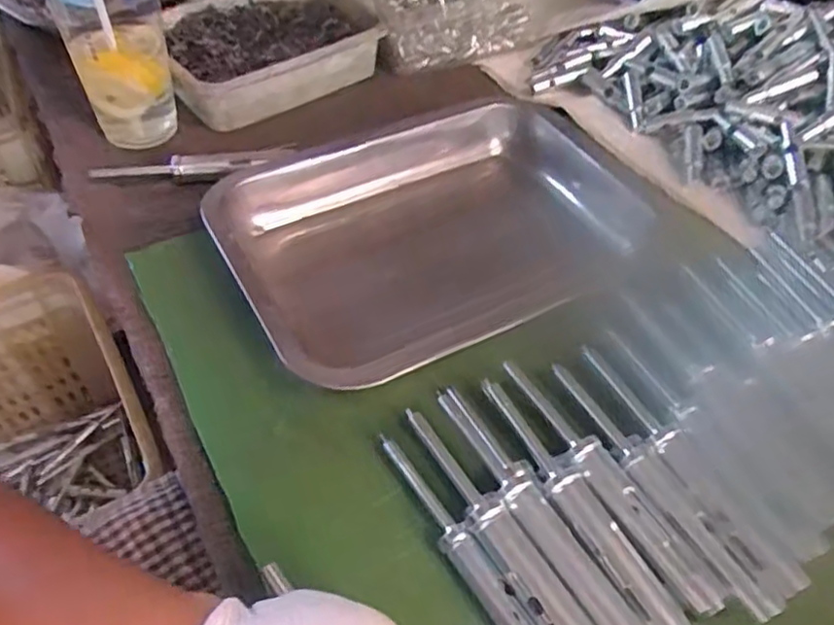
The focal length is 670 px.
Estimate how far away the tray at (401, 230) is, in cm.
43.0
